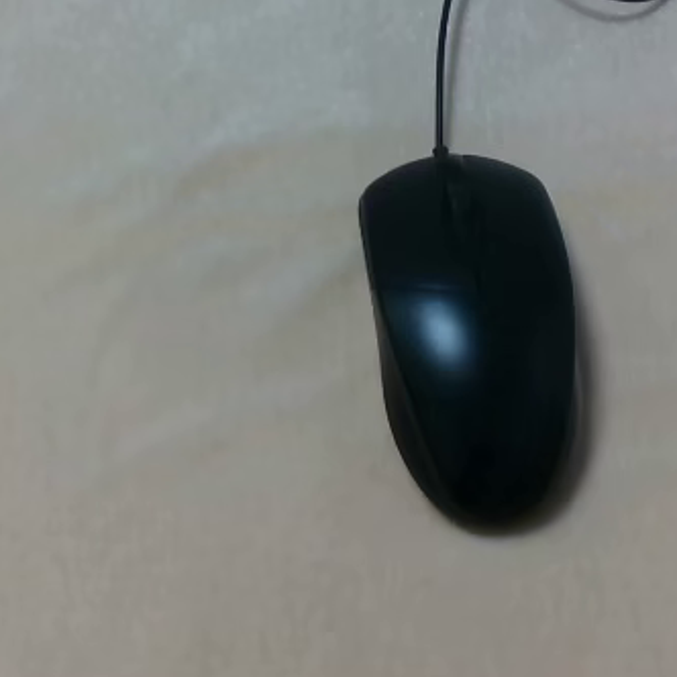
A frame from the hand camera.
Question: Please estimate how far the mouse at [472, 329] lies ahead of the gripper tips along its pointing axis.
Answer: 194 millimeters

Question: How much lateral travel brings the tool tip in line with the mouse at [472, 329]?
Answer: Right by 39 millimeters

